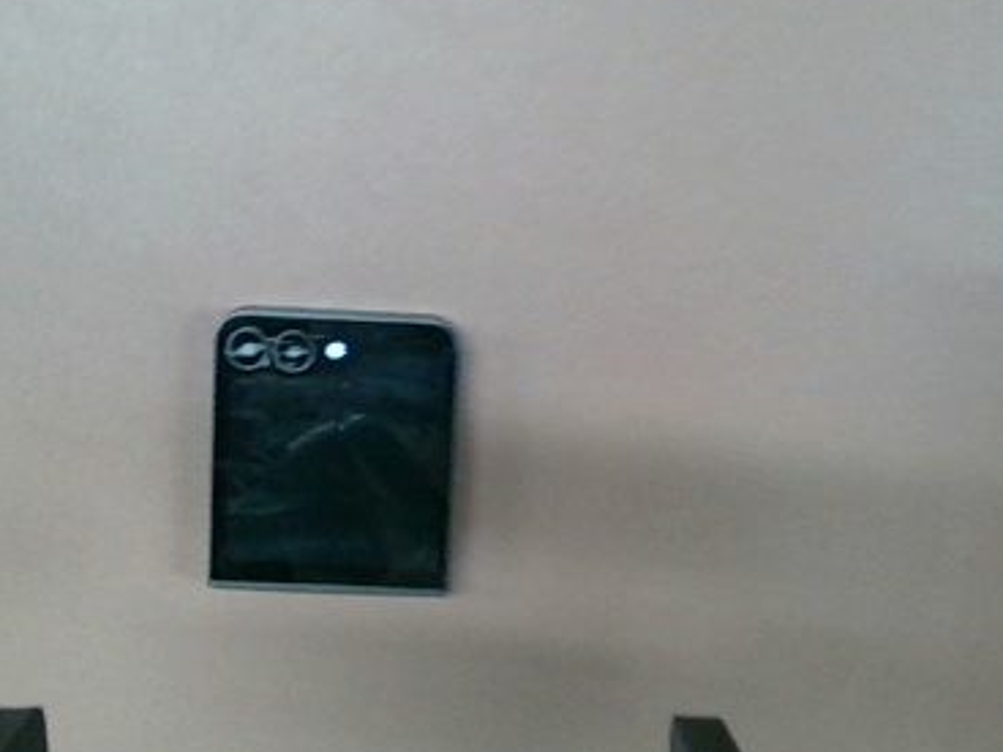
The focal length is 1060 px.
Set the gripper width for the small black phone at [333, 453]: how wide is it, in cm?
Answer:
7.2 centimeters
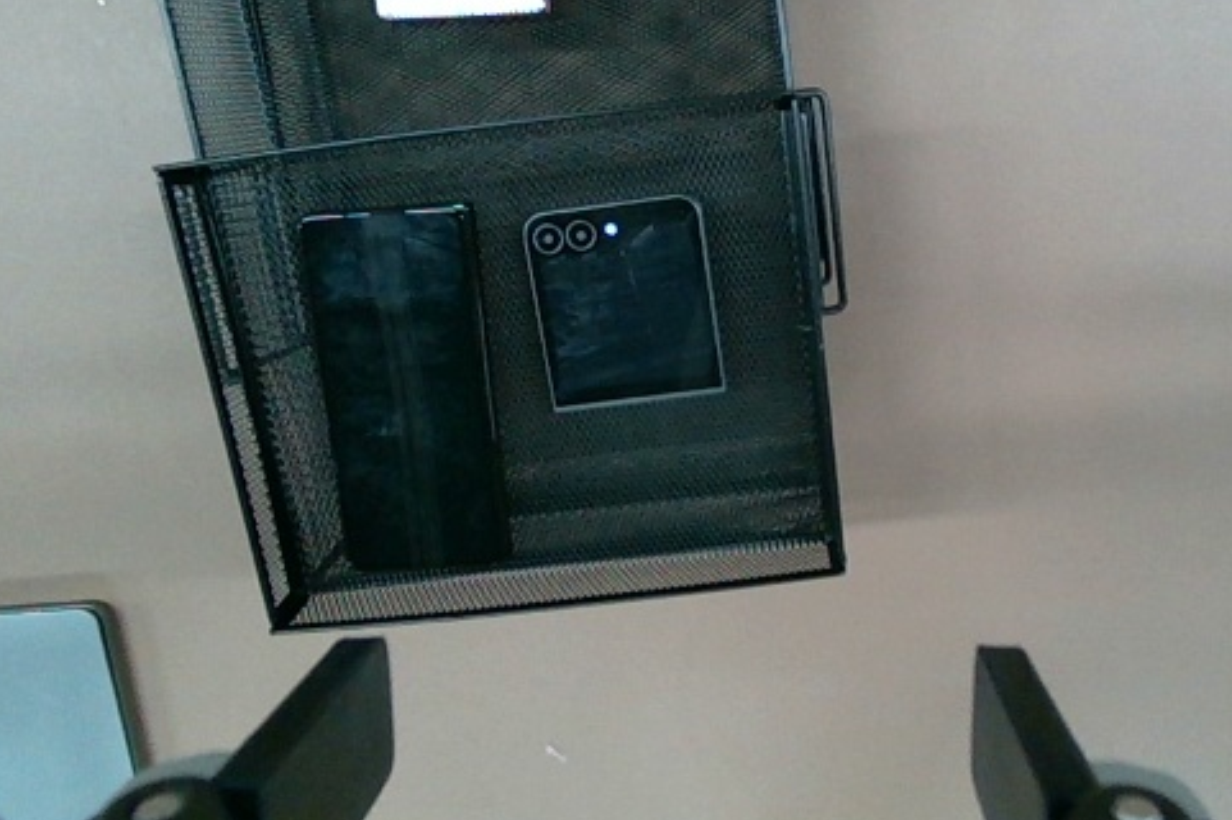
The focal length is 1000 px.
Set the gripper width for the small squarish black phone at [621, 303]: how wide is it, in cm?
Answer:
7.0 centimeters
